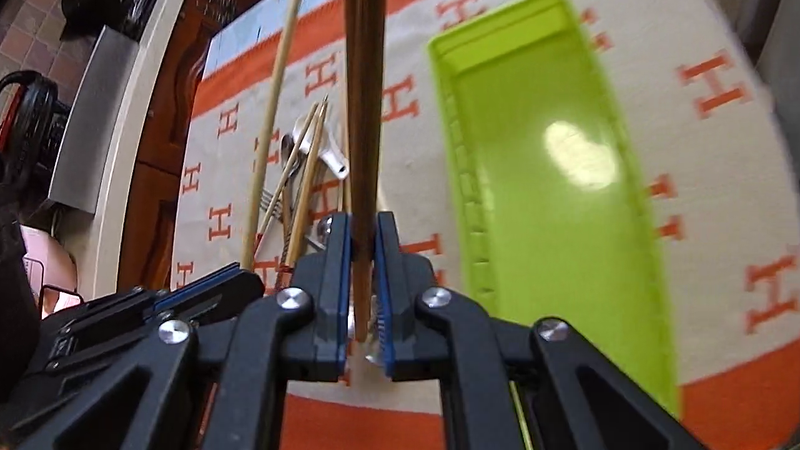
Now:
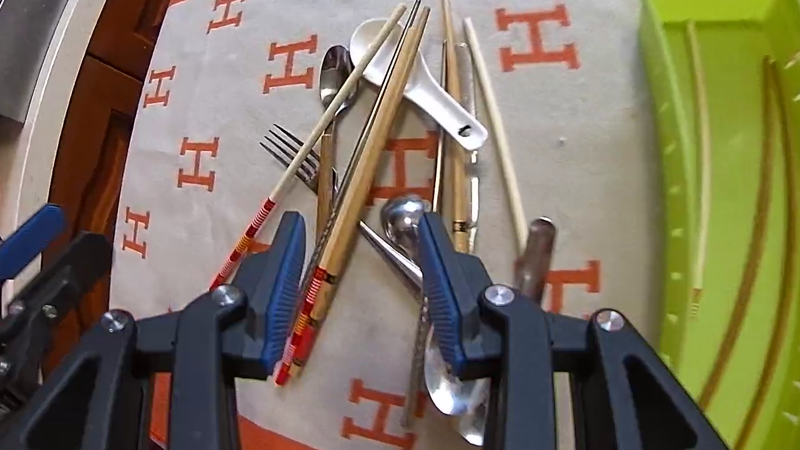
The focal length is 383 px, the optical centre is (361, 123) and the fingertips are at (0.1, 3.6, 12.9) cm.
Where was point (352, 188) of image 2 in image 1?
[297, 216]
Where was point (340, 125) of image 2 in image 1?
[293, 181]
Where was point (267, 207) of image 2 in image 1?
[259, 239]
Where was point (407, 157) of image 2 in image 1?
[328, 192]
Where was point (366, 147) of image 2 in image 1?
[301, 191]
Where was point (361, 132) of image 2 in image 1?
[299, 183]
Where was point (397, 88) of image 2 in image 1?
[313, 153]
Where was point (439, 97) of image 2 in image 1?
[334, 154]
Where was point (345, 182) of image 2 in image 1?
[294, 214]
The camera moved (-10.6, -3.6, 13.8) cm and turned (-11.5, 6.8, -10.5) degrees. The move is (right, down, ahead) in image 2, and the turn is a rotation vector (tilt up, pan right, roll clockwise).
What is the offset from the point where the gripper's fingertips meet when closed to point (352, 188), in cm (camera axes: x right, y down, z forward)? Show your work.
In image 1: (297, 216)
Lens distortion: small
With the camera's turn undone = (297, 216) rotated by (11.5, -6.8, 10.5) degrees = (242, 122)
Disparity in x = 242 - 352 = -110 px
Pixels from centre = 242 - 361 = -119 px
Depth = (focal length * move right - pixels from centre * move ahead) / disparity = (383 * (-10.6) - (-119) * 13.8) / (-110) = (-4059.8 - (-1642.2)) / (-110) = -2417.6 / (-110) = 22.0 cm
Right of the camera = (x - centre x) * depth / focal length = (352 - 361) * 22.0 / 383 = -0.5 cm
Down from the camera = (y - centre y) * depth / focal length = (188 - 123) * 22.0 / 383 = 3.7 cm
Offset = (right, down, depth) - fingertips = (-0.5, 3.7, 22.0) - (0.1, 3.6, 12.9) = (-0.6, 0.1, 9.1) cm
Between the fingers? no
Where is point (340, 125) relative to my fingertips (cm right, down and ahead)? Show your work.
In image 1: (293, 181)
Lens distortion: small
With the camera's turn undone = (293, 181) rotated by (11.5, -6.8, 10.5) degrees = (243, 87)
Disparity in x = 243 - 340 = -97 px
Pixels from centre = 243 - 361 = -118 px
Depth = (focal length * move right - pixels from centre * move ahead) / disparity = (383 * (-10.6) - (-118) * 13.8) / (-97) = (-4059.8 - (-1628.4)) / (-97) = -2431.4 / (-97) = 25.1 cm
Right of the camera = (x - centre x) * depth / focal length = (340 - 361) * 25.1 / 383 = -1.4 cm
Down from the camera = (y - centre y) * depth / focal length = (125 - 123) * 25.1 / 383 = 0.1 cm
Offset = (right, down, depth) - fingertips = (-1.4, 0.1, 25.1) - (0.1, 3.6, 12.9) = (-1.5, -3.5, 12.2) cm
Between the fingers? no
